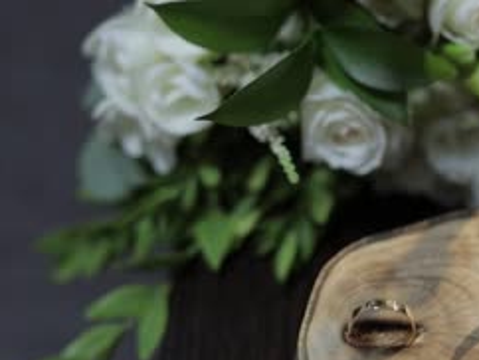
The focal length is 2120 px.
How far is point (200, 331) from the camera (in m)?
0.609
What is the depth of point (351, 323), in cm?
52.8
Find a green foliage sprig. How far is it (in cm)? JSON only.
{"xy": [167, 244], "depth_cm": 66.2}
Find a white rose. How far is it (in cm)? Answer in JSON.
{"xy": [341, 129], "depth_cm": 59.7}
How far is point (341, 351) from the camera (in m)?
0.525
